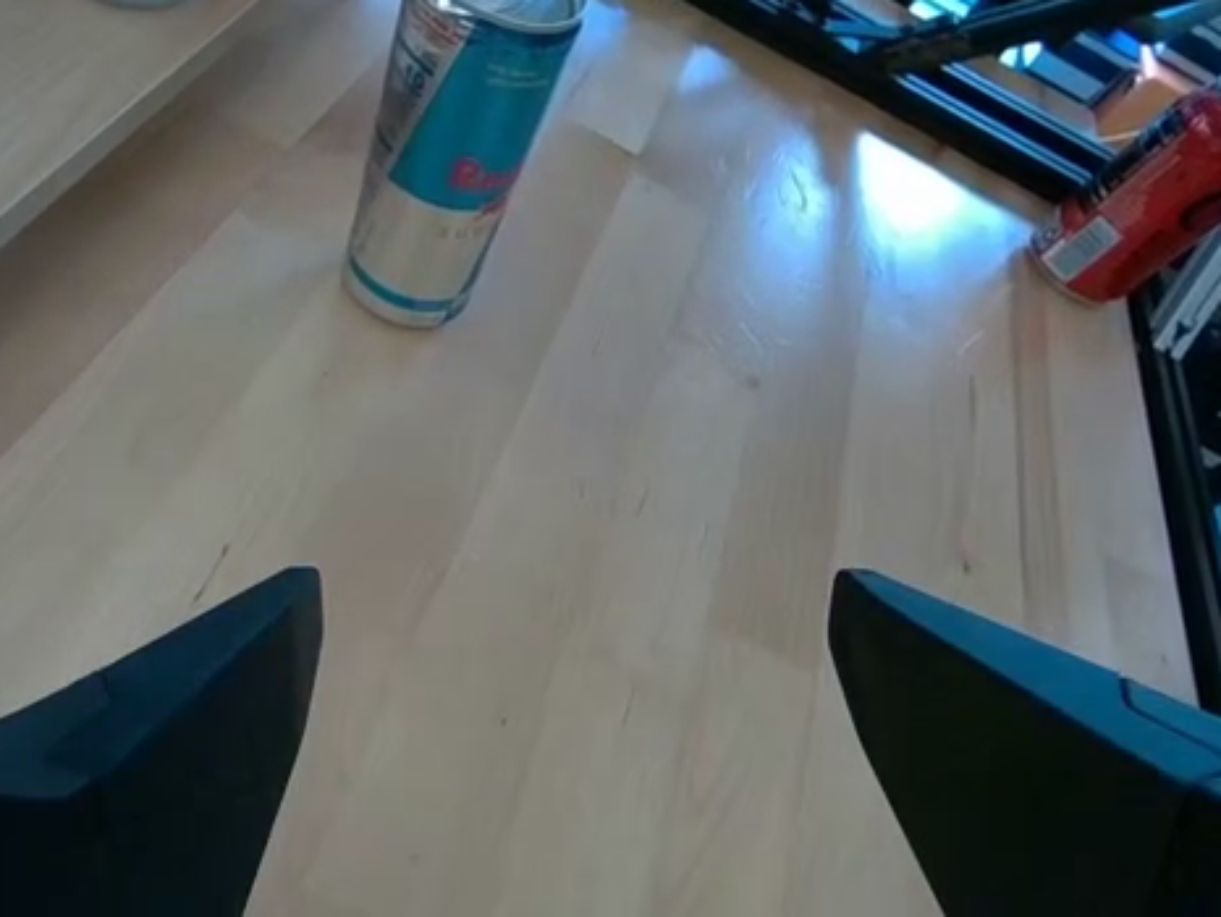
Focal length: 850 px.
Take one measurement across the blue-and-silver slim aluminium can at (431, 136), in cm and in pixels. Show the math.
Real size: about 5.1 cm
Edges: (374, 123), (525, 158)
Size in pixels = sqrt((525 - 374)^2 + (158 - 123)^2) = 155 px
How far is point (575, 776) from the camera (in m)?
0.264
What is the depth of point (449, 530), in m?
0.296
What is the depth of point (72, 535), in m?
0.253
